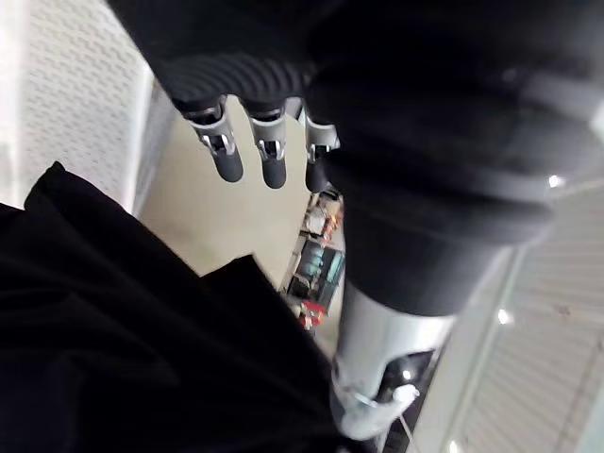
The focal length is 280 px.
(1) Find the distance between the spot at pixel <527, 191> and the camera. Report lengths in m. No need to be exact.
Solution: 0.05m
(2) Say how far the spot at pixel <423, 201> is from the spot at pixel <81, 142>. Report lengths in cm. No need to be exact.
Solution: 37cm
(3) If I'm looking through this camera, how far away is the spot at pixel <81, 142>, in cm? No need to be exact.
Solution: 30cm
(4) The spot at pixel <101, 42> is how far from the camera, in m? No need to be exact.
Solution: 0.26m
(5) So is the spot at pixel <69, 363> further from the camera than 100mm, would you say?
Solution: yes
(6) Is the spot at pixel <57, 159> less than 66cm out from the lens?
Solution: yes
